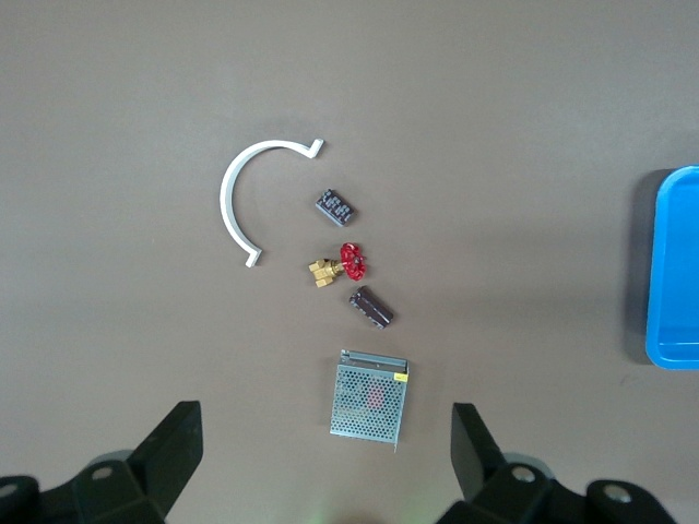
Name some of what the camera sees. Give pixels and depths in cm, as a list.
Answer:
- capacitor (335, 204): 56.0 cm

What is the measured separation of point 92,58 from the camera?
576 millimetres

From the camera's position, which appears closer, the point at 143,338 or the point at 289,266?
the point at 289,266

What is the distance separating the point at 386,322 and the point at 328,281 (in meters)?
0.098

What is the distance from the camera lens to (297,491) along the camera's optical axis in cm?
67.7

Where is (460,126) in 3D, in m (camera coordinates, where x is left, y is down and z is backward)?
(-0.140, -0.183, -0.550)

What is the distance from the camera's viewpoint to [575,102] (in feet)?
1.746

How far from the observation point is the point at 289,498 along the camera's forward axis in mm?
680

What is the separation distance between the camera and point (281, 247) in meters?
0.603

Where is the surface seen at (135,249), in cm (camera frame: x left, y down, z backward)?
(32.1, -2.5, -62.3)

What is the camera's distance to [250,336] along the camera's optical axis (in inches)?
24.96

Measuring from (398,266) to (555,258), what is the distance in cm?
21.3

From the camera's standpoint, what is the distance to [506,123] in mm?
544

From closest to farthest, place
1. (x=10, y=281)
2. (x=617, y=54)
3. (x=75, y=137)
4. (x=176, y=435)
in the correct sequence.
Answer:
(x=176, y=435)
(x=617, y=54)
(x=75, y=137)
(x=10, y=281)

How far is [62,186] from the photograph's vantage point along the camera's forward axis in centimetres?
61.4

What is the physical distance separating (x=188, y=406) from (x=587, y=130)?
574 mm

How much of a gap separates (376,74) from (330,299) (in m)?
0.310

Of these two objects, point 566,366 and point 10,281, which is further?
point 10,281
